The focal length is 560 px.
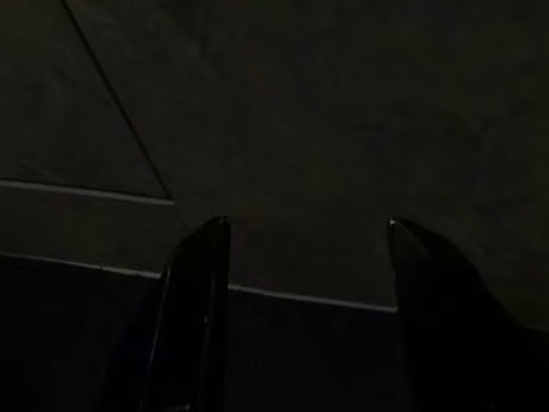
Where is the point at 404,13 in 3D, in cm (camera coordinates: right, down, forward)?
(5.7, -8.5, 23.9)

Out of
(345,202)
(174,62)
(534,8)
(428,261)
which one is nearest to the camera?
(428,261)

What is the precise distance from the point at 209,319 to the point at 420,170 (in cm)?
30.3

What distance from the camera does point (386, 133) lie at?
32.9 cm

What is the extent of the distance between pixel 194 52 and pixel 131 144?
0.130 metres

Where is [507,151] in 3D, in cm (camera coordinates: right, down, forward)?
(13.5, -3.2, 32.5)

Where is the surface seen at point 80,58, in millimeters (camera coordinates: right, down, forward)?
(-113, -86, 314)

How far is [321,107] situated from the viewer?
31.7cm

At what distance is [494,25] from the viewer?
0.780 feet

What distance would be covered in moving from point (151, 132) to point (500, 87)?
8.76 inches

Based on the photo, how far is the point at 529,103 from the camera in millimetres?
282

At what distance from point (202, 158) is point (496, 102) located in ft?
0.661

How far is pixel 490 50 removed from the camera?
252 mm

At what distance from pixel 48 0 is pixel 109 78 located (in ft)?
0.205

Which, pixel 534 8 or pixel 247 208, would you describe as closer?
pixel 534 8

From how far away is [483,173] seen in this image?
0.351 m

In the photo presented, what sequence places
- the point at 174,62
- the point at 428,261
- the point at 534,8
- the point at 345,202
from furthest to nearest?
the point at 345,202, the point at 174,62, the point at 534,8, the point at 428,261

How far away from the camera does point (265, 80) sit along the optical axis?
11.90 inches

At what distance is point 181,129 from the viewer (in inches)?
14.43

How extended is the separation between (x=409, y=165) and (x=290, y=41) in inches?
5.08

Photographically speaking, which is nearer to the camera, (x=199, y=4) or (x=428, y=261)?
(x=428, y=261)

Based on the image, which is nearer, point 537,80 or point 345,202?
point 537,80

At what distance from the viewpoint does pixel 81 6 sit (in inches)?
10.71
